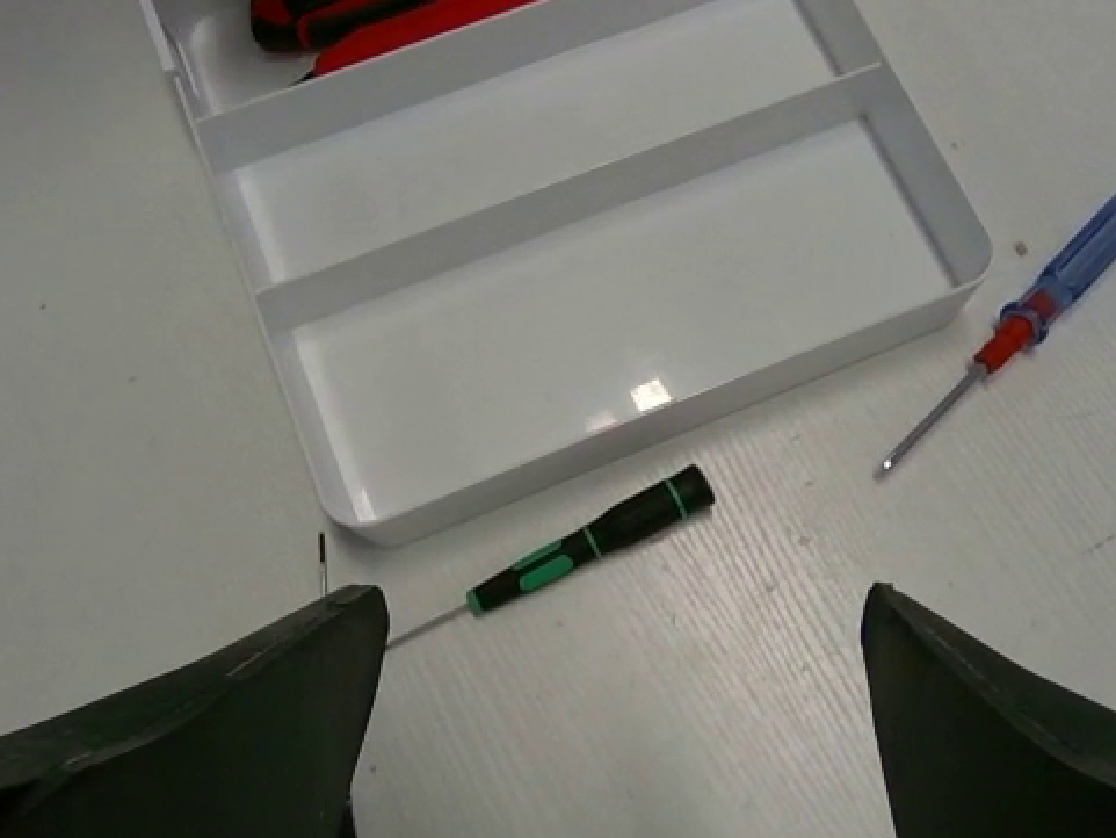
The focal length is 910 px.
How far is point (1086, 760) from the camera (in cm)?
8.0
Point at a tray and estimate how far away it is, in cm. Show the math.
Location: (544, 240)
Edges: (237, 251), (861, 23)
Size in pixels = sqrt((861 - 237)^2 + (251 - 23)^2) = 664 px
Physical size: about 27.3 cm
Distance from the camera = focal length * physical size / size in pixels = 910 * 27.3 / 664 = 37.4 cm
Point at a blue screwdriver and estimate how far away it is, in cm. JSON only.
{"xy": [1022, 328], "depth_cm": 35.4}
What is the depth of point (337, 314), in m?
0.366
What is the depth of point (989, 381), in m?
0.364
